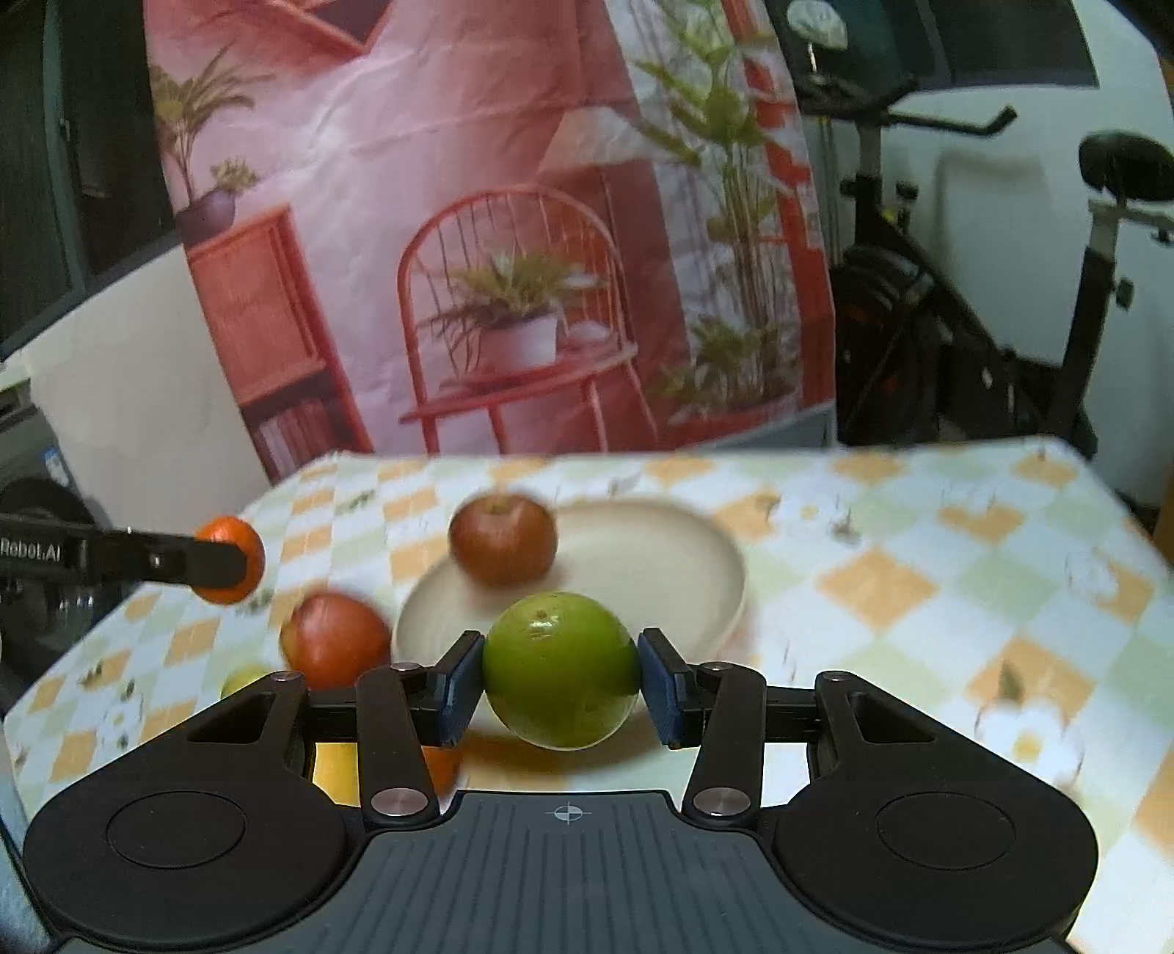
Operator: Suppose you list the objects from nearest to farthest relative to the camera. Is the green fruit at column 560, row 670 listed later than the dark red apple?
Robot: No.
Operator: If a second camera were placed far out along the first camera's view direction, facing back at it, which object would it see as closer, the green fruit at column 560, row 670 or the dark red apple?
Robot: The dark red apple.
